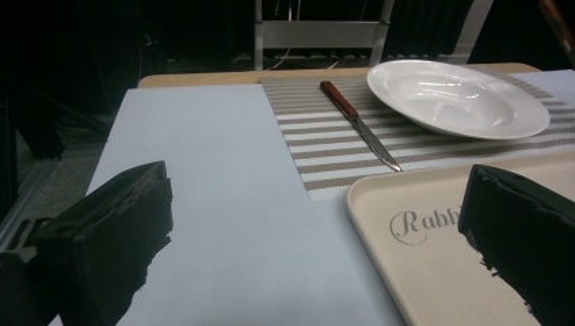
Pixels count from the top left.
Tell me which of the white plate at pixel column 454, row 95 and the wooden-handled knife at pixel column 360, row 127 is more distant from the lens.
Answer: The white plate.
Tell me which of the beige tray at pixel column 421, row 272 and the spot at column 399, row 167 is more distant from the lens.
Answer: The spot at column 399, row 167.
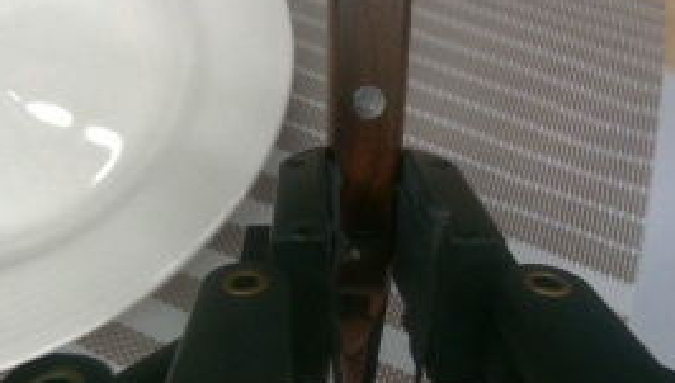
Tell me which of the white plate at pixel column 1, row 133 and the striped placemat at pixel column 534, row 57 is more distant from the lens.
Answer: The striped placemat.
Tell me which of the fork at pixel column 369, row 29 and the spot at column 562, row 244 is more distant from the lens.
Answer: The spot at column 562, row 244.
